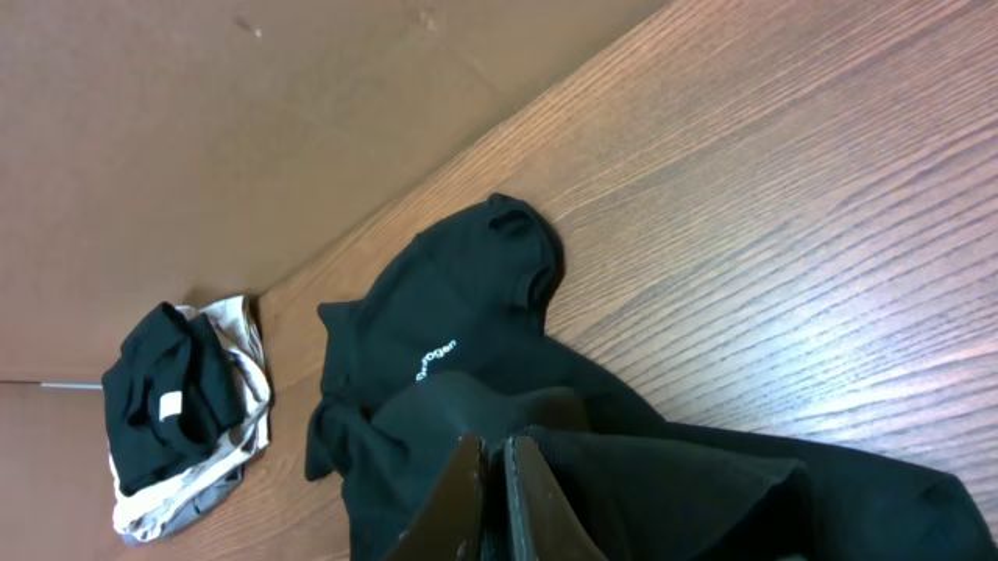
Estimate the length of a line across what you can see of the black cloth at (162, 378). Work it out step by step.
Actual span ≈ 19.5 cm
Edge pixels: (145, 318), (187, 466)
Apparent span = √((187 - 145)² + (466 - 318)²) = 154 px
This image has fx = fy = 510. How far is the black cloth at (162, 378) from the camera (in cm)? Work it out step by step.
Depth = focal length · actual span / apparent span = 510 · 19.5 / 154 = 64.6 cm
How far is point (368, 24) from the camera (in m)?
0.44
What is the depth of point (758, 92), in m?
0.40
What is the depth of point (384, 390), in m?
0.54
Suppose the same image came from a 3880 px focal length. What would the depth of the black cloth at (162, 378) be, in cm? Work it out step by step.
Depth = focal length · actual span / apparent span = 3880 · 19.5 / 154 = 491.3 cm
